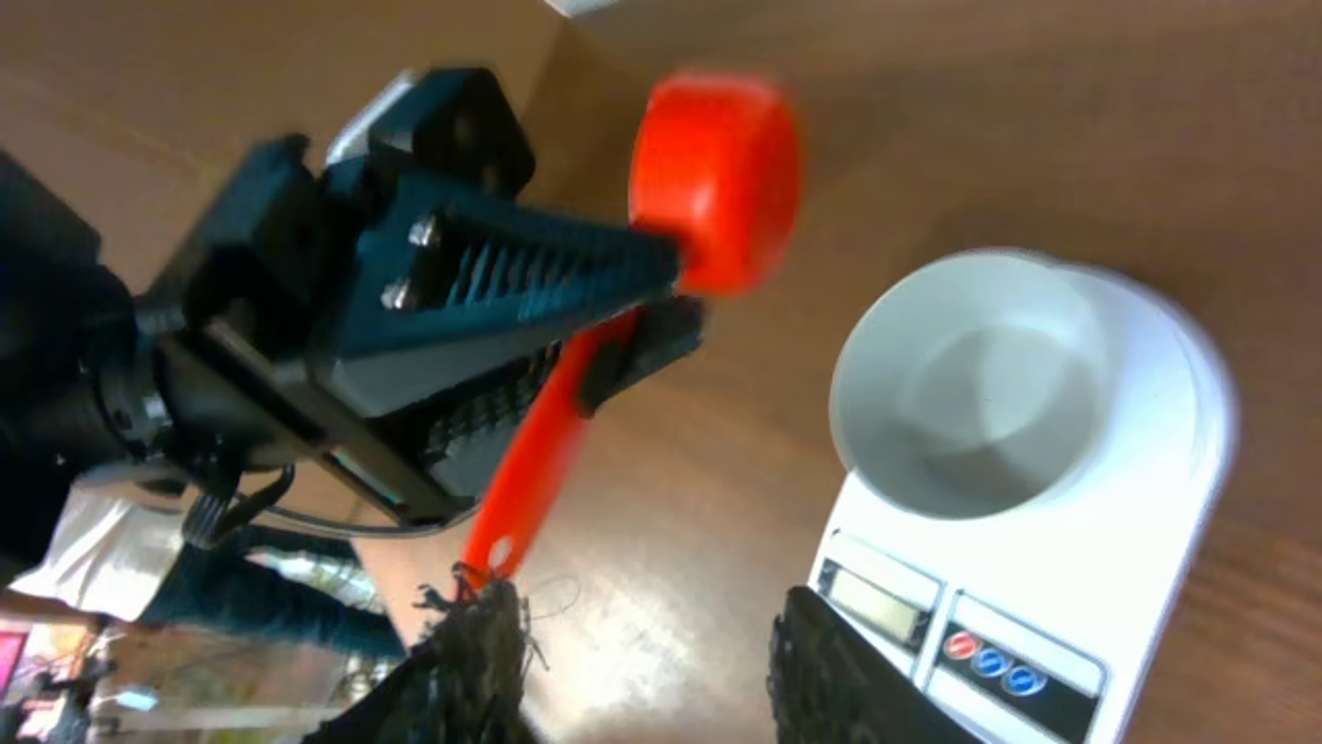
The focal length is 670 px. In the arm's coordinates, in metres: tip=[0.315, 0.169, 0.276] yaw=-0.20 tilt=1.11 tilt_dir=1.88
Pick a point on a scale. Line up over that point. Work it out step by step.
Scale: at (1013, 602)
Going straight down, the gripper lands at: (1124, 675)
Error right in the image ≈ -0.036 m
Error up in the image ≈ 0.031 m
Image right, in the arm's axes = (cos(yaw), sin(yaw)) = (cos(-0.20), sin(-0.20)) = (0.980, -0.199)
Image up, in the arm's axes = (-sin(yaw), cos(yaw)) = (0.199, 0.980)
Move = error right × image right + error up × image up = -0.036 × (0.980, -0.199) + 0.031 × (0.199, 0.980) = (-0.029, 0.038) m
Target = tip + move = (0.315, 0.169) + (-0.029, 0.038) = (0.286, 0.207) m
Distance to move = √((-0.029)² + 0.038²) = 0.048 m
Lined up to begin with (within 0.02 m)? 0.048 ≥ 0.02, so no
